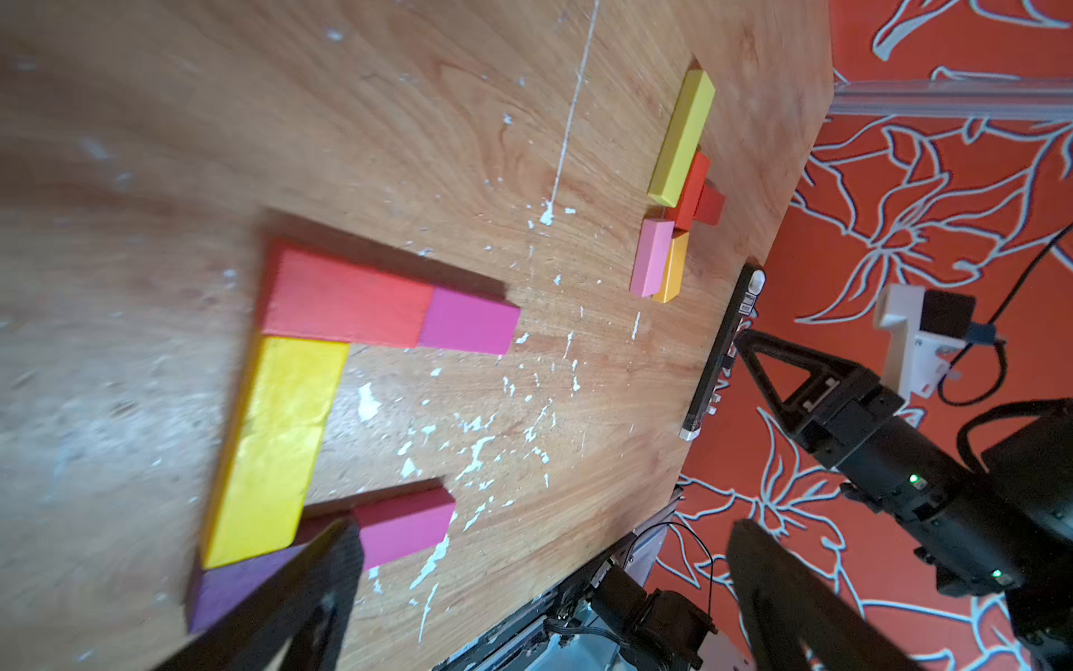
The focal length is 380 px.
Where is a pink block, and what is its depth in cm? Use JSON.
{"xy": [657, 229], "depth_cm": 30.3}
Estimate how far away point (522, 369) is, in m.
0.26
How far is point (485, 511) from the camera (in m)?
0.28
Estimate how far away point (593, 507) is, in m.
0.44
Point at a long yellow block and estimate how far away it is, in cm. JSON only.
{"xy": [296, 369], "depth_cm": 14.1}
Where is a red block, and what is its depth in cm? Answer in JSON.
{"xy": [341, 301], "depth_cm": 14.3}
